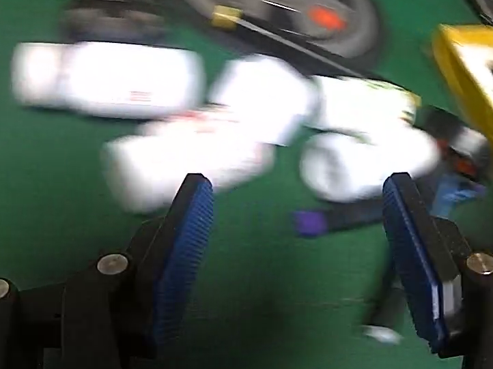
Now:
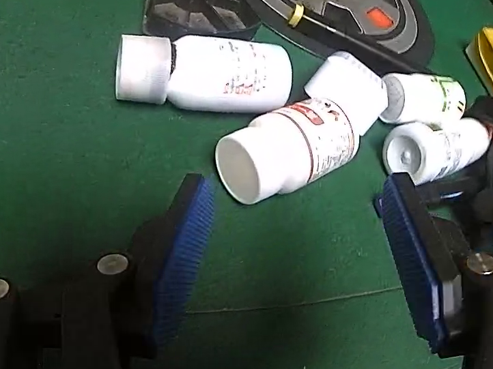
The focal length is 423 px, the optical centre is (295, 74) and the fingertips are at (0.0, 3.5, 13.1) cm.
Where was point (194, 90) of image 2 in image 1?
[91, 96]
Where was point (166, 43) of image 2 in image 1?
[68, 50]
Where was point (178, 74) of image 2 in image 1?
[75, 80]
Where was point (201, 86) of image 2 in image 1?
[99, 92]
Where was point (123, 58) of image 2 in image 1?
[22, 66]
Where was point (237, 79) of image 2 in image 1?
[135, 86]
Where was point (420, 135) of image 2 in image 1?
[341, 149]
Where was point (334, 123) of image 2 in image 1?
[233, 132]
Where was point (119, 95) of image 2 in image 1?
[20, 101]
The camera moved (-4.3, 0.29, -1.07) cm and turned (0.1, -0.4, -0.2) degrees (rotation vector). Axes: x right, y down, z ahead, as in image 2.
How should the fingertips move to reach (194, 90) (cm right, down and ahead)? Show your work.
Match in image 1: (91, 96)
Lens distortion: too large to triangulate
Estimated depth: about 17.8 cm
Right of the camera: about -4.4 cm
Down from the camera: about 0.7 cm
Offset = (right, down, depth) - fingertips = (-4.4, 0.7, 17.8) - (0.0, 3.5, 13.1) = (-4.4, -2.8, 4.7) cm
Would the fingertips close on that exact spot? no
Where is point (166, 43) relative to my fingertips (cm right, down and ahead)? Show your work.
Match in image 1: (68, 50)
Lens distortion: too large to triangulate
Estimated depth: about 17.7 cm
Right of the camera: about -5.6 cm
Down from the camera: about -1.4 cm
Offset = (right, down, depth) - fingertips = (-5.6, -1.4, 17.7) - (0.0, 3.5, 13.1) = (-5.6, -4.9, 4.6) cm
Would the fingertips close on that exact spot? no
